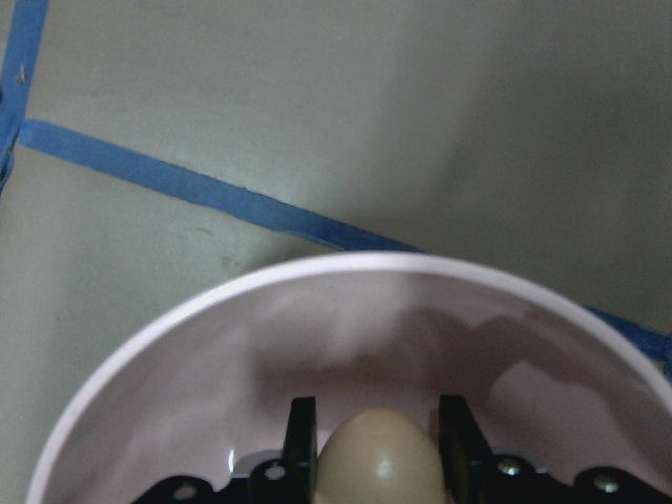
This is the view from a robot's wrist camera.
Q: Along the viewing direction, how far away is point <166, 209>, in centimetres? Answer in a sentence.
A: Point <166, 209> sits 16.0 centimetres from the camera.
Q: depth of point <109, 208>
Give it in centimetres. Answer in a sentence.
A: The depth of point <109, 208> is 16.0 centimetres.
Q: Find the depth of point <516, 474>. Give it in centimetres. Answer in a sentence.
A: Seen from the camera, point <516, 474> lies at a depth of 11.0 centimetres.
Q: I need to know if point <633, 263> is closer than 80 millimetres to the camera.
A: no
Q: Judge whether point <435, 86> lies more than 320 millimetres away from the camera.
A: no
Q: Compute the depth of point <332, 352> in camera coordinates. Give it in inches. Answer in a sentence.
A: The range from the camera to point <332, 352> is 5.9 inches.
